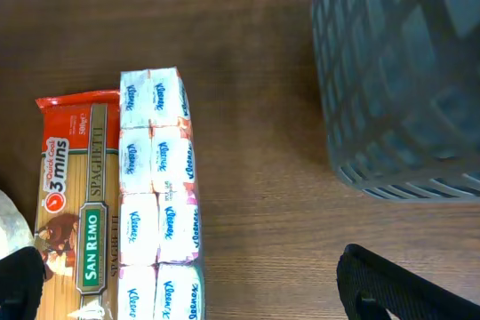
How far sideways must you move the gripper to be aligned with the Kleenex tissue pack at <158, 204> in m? left by 0.031 m
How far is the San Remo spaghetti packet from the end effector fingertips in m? 0.199 m
